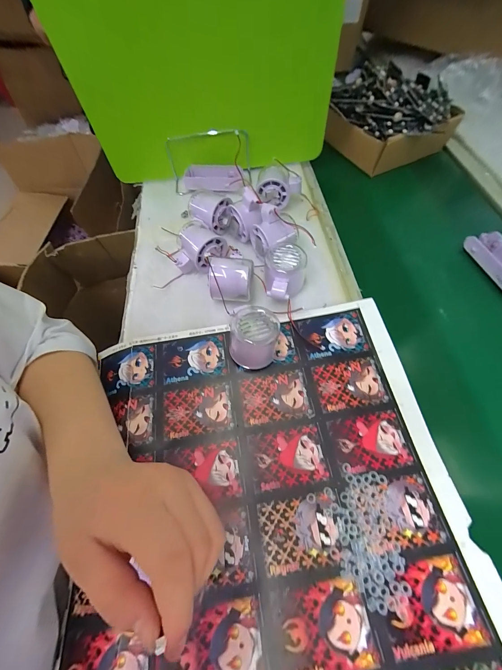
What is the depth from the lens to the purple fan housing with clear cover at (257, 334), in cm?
33.3
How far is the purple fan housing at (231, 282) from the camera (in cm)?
38.1
